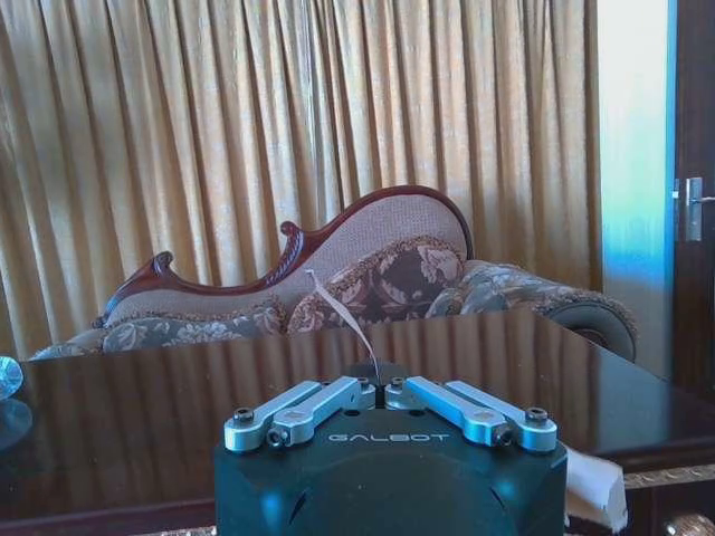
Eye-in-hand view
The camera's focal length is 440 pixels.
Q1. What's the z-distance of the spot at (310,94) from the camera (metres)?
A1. That's 2.37 m.

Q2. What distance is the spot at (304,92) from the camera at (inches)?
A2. That's 93 in.

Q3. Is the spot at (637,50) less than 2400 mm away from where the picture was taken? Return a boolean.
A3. true

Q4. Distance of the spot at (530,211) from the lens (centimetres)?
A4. I'd estimate 254 cm.

